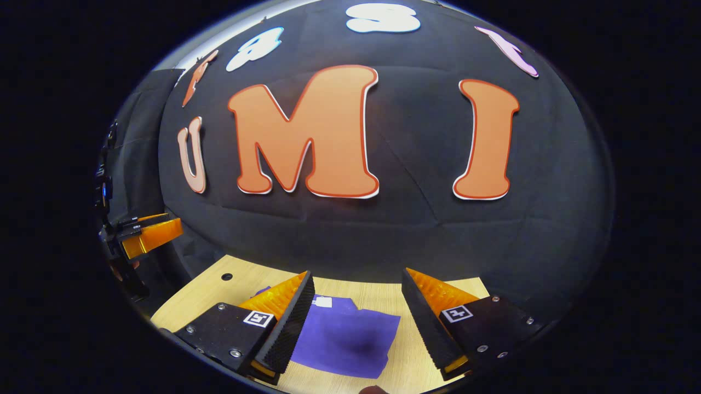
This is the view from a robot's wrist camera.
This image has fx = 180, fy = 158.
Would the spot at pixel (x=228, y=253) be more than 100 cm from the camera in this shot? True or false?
false

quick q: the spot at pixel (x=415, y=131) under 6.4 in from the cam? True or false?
false

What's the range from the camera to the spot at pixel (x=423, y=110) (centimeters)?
25.4 cm

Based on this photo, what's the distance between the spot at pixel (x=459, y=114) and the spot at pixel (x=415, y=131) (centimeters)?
10.2 cm

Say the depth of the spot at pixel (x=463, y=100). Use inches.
8.9 in

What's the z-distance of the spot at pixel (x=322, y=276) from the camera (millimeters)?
566 mm

